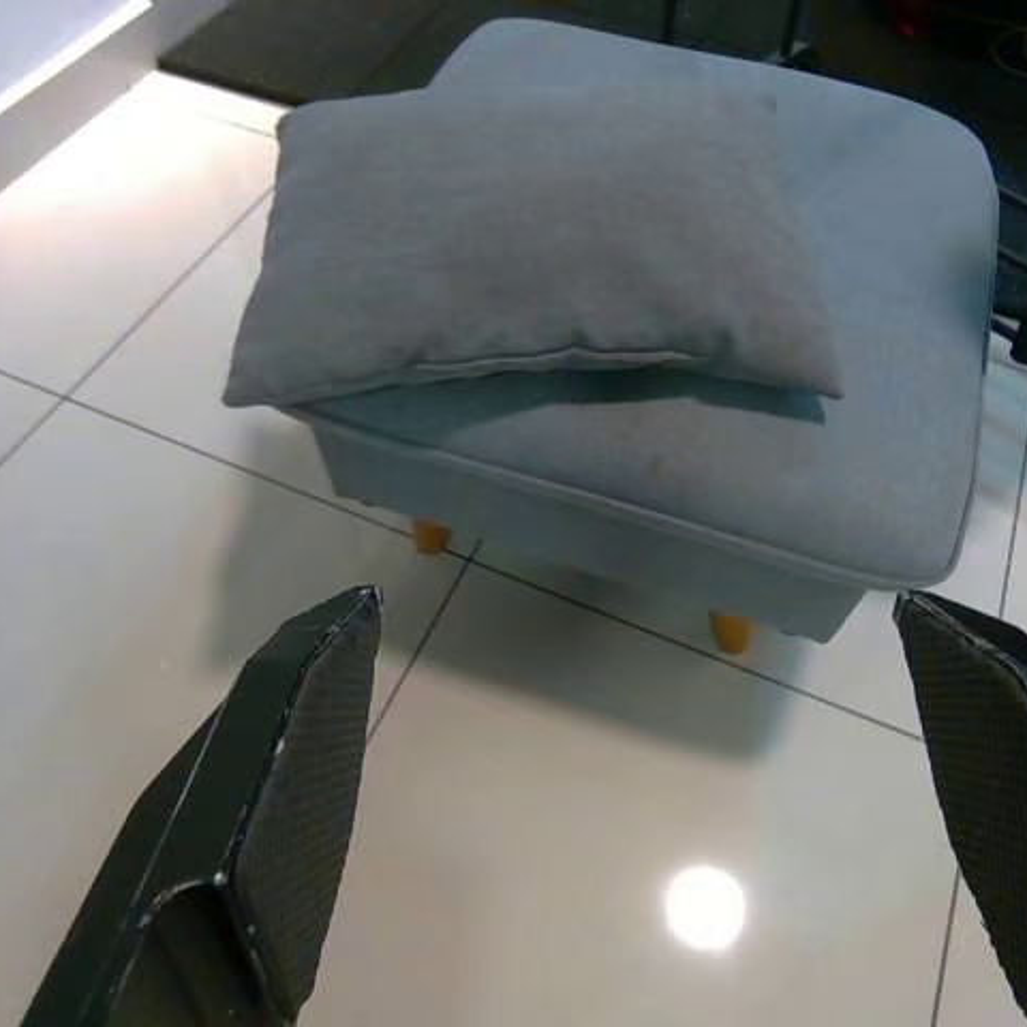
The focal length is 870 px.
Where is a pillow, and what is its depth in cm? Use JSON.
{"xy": [574, 230], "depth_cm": 53.0}
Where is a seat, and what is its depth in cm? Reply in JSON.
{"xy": [769, 503], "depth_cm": 51.5}
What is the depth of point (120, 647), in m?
0.87
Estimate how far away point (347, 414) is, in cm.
55.6
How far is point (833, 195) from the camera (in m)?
0.71
